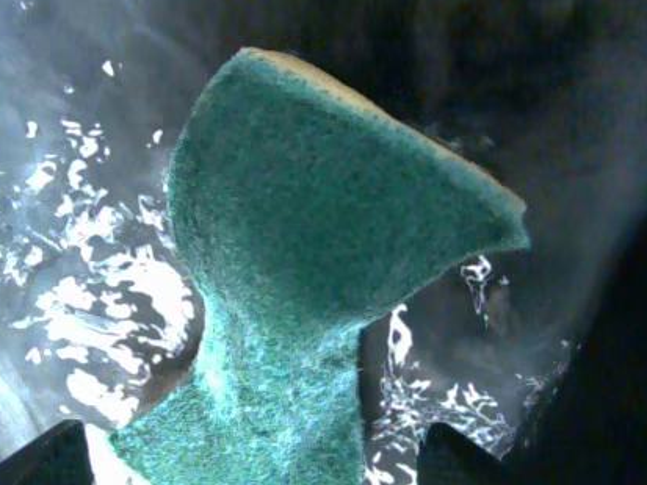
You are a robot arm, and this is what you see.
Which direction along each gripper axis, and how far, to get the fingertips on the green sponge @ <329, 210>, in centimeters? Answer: Right by 1.5cm; up by 4.1cm; forward by 1.8cm
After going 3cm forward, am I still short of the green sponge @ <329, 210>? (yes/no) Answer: No
